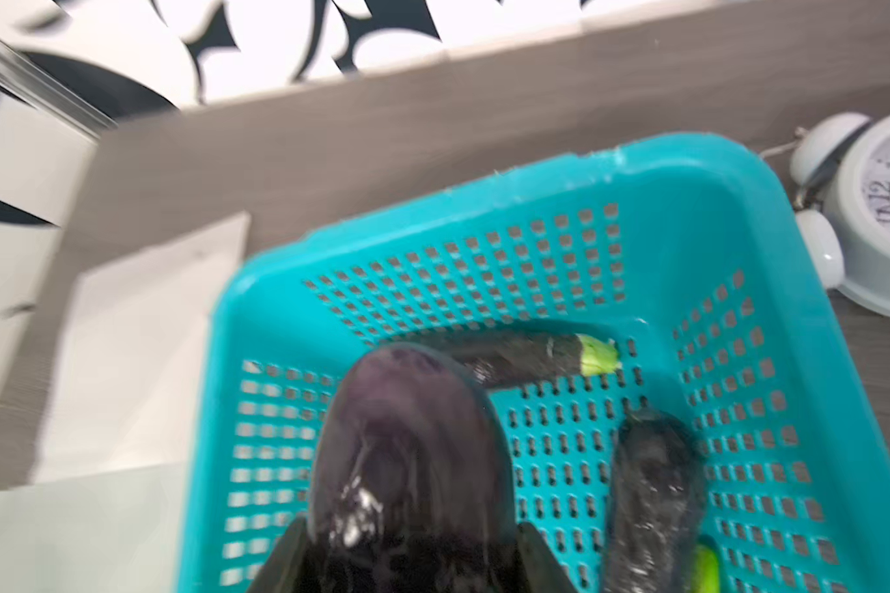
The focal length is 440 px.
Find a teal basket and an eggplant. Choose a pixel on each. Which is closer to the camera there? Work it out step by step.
Teal basket: pixel (644, 244), depth: about 20.3 cm
Eggplant: pixel (410, 572), depth: about 6.9 cm
Comparison: 6.9 < 20.3
Answer: eggplant
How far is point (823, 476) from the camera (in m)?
0.13
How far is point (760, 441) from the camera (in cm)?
15.8
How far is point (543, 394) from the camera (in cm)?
26.1
